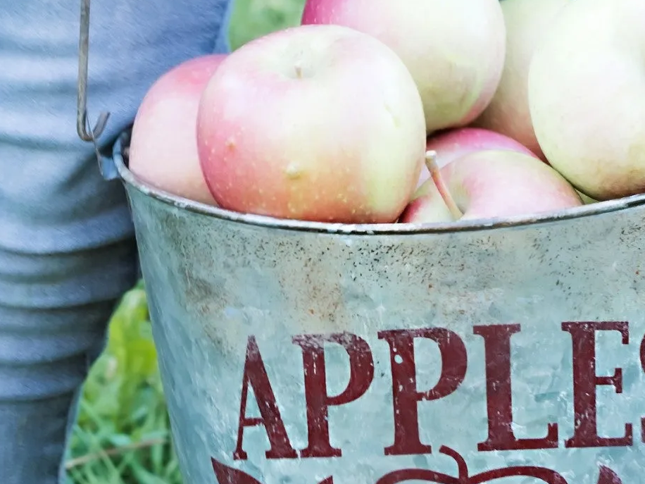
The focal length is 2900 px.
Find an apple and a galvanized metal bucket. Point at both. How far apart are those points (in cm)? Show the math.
Apple: pixel (312, 127), depth ~ 96.2 cm
Galvanized metal bucket: pixel (477, 481), depth ~ 97.8 cm
Offset in the image plane ~ 13.1 cm
Depth offset = 97.8 - 96.2 = 1.6 cm
Distance = sqrt(offset in the image plane**2 + depth offset**2) = sqrt(13.1**2 + 1.6**2) = 13.2 cm
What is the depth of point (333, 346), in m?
0.966
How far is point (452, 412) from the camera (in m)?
0.969
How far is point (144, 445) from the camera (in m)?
1.385
